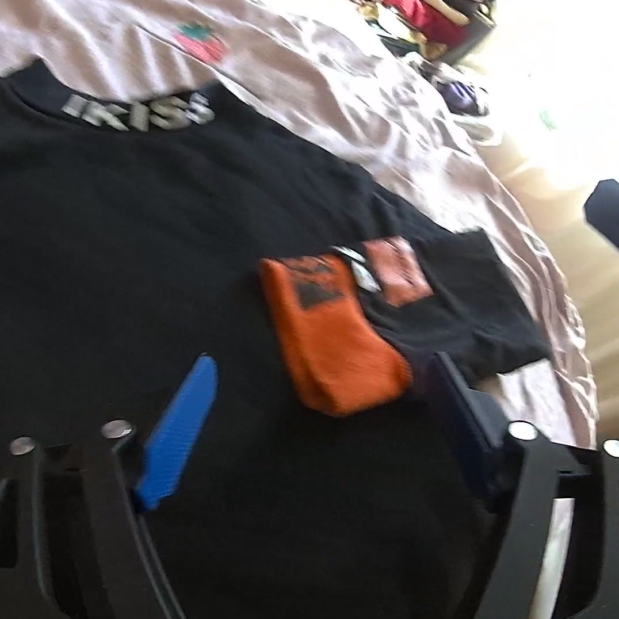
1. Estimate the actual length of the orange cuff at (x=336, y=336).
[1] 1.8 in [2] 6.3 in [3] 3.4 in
3
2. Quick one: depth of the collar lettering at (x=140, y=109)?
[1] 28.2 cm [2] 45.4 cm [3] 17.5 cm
3
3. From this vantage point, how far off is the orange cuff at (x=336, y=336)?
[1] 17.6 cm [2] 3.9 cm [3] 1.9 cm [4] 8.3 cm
1
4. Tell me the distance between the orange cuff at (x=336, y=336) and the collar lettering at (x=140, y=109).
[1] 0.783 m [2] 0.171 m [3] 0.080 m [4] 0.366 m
2
